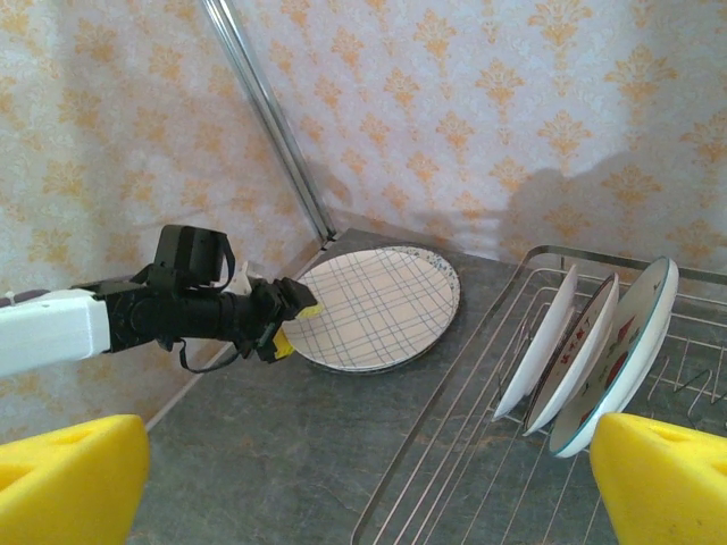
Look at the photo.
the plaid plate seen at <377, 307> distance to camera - 67.7 cm
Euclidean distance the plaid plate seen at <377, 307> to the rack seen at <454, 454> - 24.9 cm
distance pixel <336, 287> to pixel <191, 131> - 34.3 cm
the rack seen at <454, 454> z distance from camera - 49.7 cm
